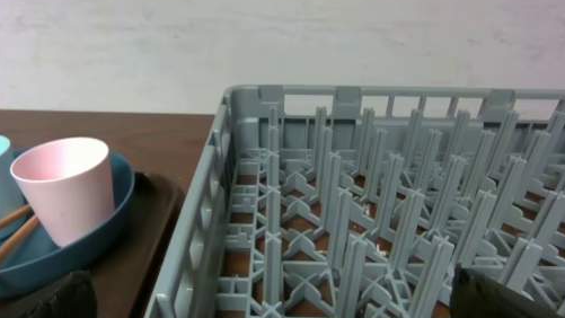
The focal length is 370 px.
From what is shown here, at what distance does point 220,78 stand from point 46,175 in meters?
0.328

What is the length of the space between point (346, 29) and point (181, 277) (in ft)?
1.524

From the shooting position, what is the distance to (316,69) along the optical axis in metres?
0.579

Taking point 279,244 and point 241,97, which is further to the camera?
point 241,97

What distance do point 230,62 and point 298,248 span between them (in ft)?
1.159

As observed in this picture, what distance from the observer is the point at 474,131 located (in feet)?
1.477

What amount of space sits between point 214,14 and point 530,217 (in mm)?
476

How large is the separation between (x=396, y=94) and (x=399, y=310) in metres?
0.270

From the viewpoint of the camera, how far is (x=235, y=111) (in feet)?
1.446

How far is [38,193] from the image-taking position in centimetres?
27.7

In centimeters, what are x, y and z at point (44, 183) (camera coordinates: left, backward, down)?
(18.4, -27.2, 1.9)

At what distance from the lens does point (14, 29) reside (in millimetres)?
553

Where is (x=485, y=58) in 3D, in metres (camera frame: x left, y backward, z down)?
(-0.306, -0.568, -0.152)

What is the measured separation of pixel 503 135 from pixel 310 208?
245 millimetres

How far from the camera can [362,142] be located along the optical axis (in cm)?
45.1

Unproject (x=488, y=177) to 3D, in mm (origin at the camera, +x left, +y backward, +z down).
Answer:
(-247, -449, 23)

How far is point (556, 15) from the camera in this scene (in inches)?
21.21

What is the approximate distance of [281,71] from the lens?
0.582 m

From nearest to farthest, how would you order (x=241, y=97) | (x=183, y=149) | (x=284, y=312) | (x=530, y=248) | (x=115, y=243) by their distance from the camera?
(x=530, y=248) → (x=284, y=312) → (x=115, y=243) → (x=241, y=97) → (x=183, y=149)

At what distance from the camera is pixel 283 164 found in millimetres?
453

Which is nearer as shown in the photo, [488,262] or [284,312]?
[284,312]

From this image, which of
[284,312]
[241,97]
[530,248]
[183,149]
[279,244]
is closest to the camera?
[530,248]

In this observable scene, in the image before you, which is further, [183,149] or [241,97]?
[183,149]
